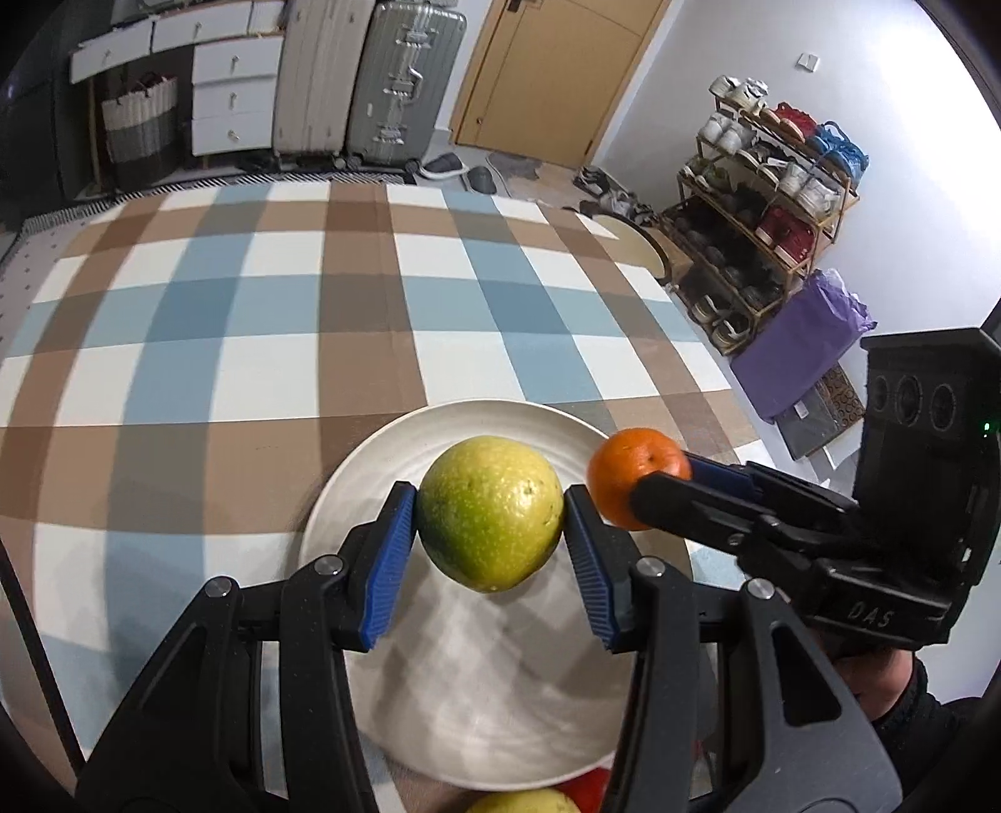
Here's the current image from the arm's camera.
(1) How far does the camera sit from the cream plate at (376, 463) in m?
Solution: ~0.198 m
(2) how wide the green-yellow fruit at (490, 513) is in m?
Solution: ~0.044 m
(3) How far away from the viewer does the checked tablecloth at (263, 326) sit in m?
Solution: ~0.248 m
(4) Guess how far the green-yellow fruit at (490, 513) is from the lens. [m]
Solution: ~0.102 m
